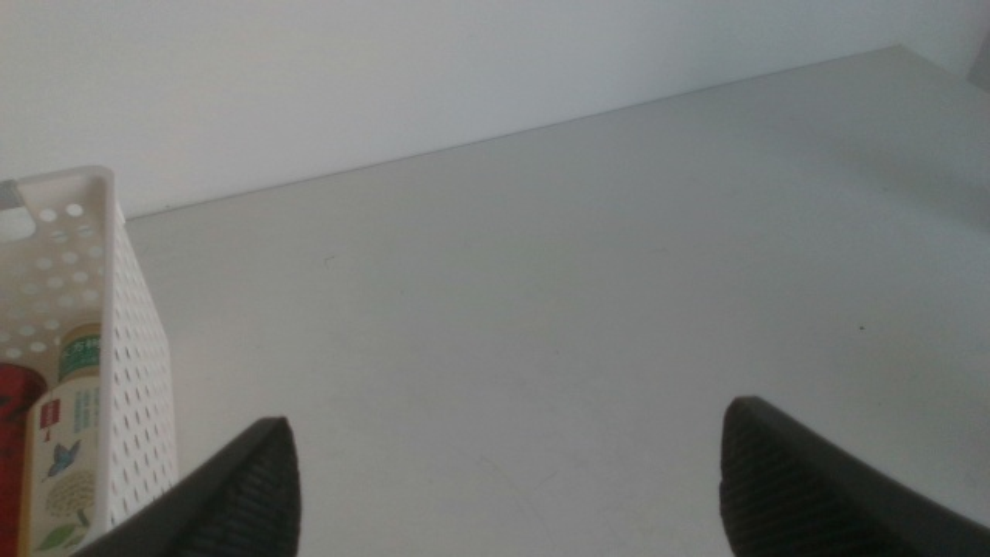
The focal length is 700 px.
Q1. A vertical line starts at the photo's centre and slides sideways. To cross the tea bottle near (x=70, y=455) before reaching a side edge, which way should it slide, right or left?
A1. left

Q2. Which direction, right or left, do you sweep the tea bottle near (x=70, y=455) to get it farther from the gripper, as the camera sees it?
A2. left

